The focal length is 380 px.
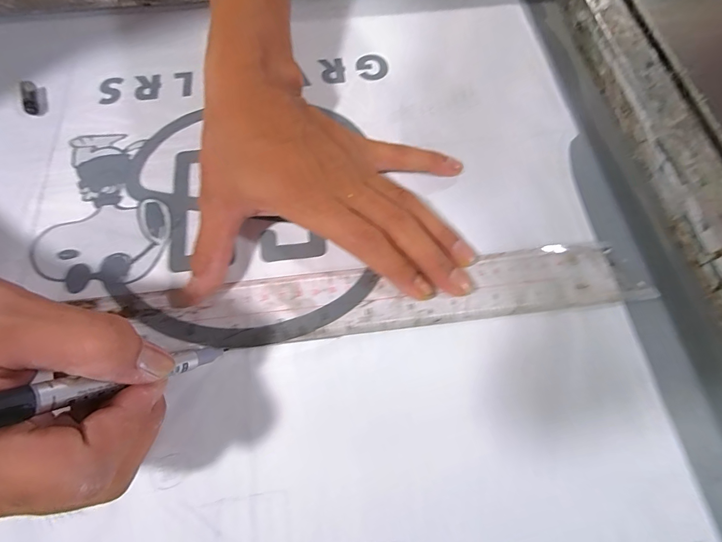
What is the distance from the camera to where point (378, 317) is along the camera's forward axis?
221 millimetres

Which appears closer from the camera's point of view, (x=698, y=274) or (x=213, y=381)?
(x=213, y=381)

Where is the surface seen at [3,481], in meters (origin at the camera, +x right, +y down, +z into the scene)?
(-0.107, 0.063, 0.111)

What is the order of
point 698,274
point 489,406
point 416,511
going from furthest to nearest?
point 698,274 > point 489,406 > point 416,511

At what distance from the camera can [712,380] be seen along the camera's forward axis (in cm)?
20.7

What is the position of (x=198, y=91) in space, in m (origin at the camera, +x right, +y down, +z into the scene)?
(-0.125, -0.138, 0.292)

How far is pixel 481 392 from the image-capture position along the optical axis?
20.8 cm

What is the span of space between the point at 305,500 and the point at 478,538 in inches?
3.30

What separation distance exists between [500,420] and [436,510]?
5.5cm

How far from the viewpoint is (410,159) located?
252mm

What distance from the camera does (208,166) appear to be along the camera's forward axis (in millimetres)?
219

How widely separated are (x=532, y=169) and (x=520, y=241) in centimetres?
5.9

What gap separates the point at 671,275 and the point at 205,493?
0.955 feet

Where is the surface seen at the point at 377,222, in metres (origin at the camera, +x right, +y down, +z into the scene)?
(0.009, -0.027, 0.214)

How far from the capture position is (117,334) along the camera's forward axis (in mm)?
144

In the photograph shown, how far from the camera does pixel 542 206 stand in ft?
0.83

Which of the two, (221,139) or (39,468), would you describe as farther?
(221,139)

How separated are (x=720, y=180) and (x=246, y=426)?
0.31m

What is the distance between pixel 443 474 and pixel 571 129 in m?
0.25

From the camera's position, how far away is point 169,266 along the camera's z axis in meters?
0.23

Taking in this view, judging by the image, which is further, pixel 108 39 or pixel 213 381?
pixel 108 39

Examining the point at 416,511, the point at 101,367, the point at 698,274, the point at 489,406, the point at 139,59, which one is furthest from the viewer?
the point at 139,59

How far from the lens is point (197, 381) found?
204 mm
